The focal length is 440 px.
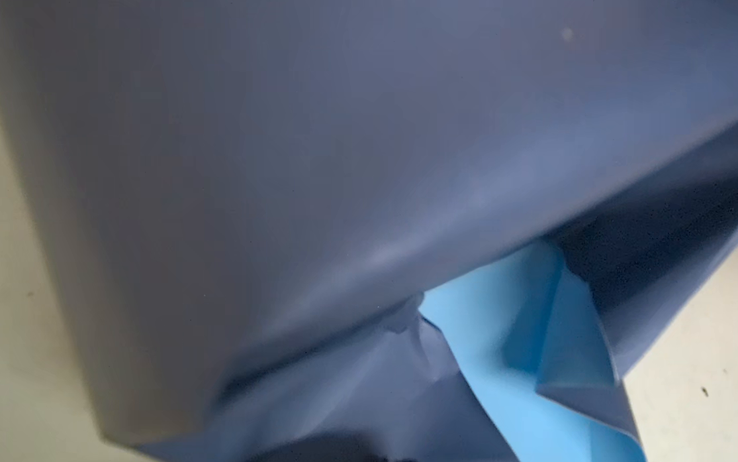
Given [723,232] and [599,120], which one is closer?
[599,120]

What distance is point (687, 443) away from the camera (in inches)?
5.11

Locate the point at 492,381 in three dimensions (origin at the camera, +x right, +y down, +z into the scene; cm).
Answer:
(3.3, 3.7, 11.5)

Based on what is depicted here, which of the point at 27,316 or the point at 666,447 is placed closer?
the point at 27,316

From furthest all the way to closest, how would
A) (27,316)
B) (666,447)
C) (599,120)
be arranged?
(666,447)
(27,316)
(599,120)

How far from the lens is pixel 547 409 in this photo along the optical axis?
117 mm

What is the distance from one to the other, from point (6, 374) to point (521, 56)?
0.333 feet

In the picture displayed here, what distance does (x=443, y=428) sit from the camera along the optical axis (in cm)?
10.7

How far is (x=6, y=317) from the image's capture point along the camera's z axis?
8.8 centimetres

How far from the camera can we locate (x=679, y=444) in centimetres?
12.9

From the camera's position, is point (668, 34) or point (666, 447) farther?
point (666, 447)

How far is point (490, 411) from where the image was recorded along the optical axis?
0.368 feet

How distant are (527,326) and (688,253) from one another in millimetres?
44

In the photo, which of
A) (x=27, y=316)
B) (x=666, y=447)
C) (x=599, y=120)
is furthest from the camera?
(x=666, y=447)

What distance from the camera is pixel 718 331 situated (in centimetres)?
15.1

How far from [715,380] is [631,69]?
0.134 metres

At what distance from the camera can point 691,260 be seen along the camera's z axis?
0.092 meters

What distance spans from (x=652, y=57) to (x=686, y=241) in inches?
2.06

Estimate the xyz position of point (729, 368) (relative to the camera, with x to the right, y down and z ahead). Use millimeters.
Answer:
(126, 45, 147)

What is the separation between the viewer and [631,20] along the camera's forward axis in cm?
6.3

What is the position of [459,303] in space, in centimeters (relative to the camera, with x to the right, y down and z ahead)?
(2.5, 1.9, 12.1)

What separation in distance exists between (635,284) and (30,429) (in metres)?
0.126
